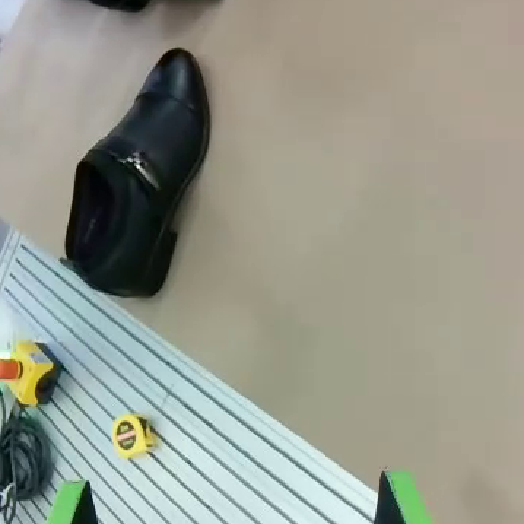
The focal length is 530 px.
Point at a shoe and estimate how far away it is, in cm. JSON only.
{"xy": [137, 171], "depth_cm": 46.7}
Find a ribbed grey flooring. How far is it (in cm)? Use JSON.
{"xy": [229, 479], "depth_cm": 63.3}
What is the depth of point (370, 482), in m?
0.395
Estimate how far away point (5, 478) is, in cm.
85.9
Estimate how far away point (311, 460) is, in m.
0.572
